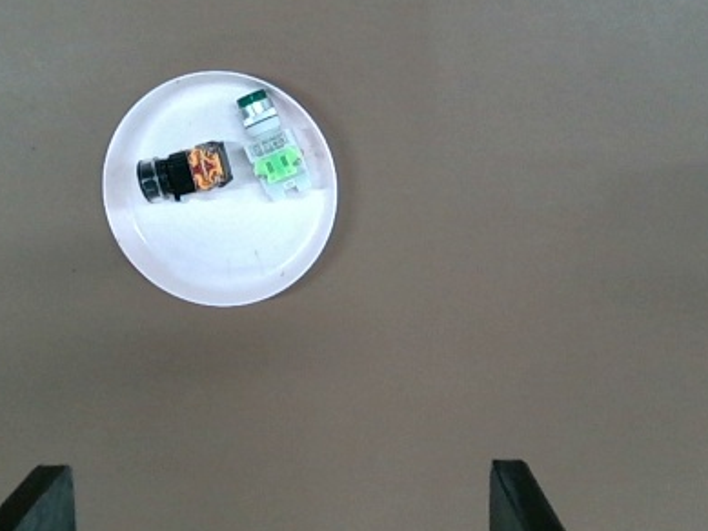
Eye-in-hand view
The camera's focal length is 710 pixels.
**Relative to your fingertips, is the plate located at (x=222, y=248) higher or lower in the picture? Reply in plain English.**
In the picture, the plate located at (x=222, y=248) appears higher than the fingertips.

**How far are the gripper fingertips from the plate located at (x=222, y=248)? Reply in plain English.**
Approximately 41.6 centimetres.

